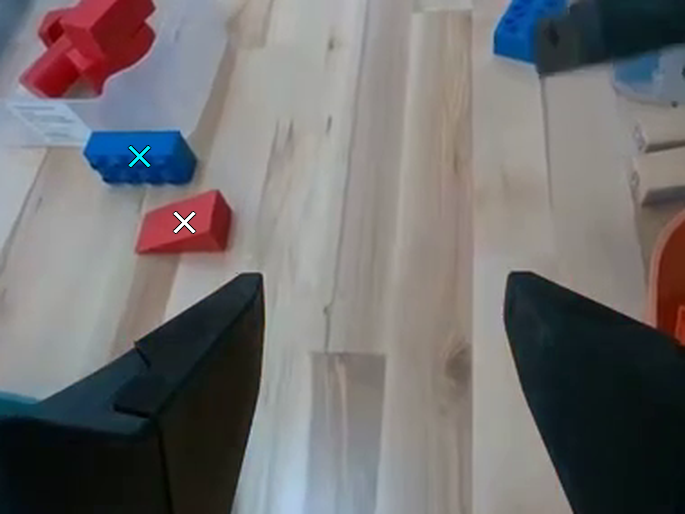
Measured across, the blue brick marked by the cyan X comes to 3.7 cm.
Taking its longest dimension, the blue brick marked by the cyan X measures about 7.1 cm.
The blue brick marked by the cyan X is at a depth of 37.1 cm.
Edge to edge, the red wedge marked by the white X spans 3.3 cm.
